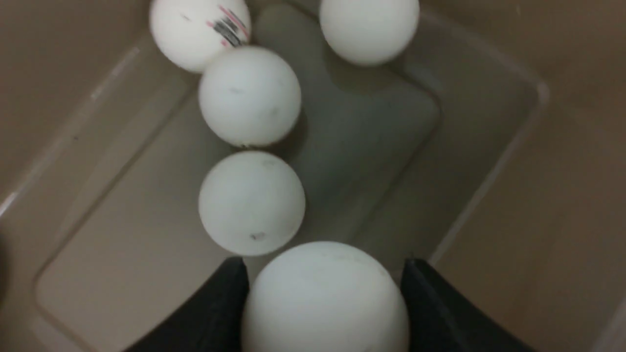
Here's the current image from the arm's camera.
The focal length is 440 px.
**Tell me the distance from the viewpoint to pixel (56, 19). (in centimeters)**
17.8 centimeters

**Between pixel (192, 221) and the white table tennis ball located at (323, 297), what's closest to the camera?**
the white table tennis ball located at (323, 297)

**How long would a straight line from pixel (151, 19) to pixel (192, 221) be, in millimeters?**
83 millimeters

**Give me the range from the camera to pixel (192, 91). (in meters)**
0.203 meters

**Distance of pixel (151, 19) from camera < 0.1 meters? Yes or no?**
no

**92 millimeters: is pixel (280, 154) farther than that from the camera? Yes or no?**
yes

